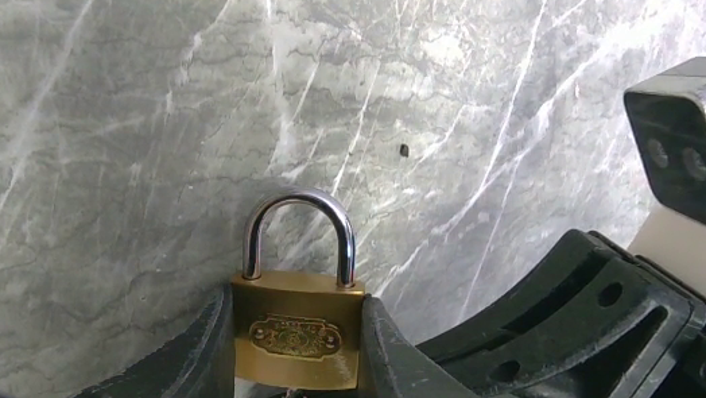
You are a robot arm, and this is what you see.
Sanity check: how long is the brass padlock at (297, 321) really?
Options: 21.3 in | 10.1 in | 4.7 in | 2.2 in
2.2 in
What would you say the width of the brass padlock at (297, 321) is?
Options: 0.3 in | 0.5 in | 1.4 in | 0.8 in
1.4 in
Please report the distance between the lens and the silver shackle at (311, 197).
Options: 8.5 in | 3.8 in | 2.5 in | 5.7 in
5.7 in
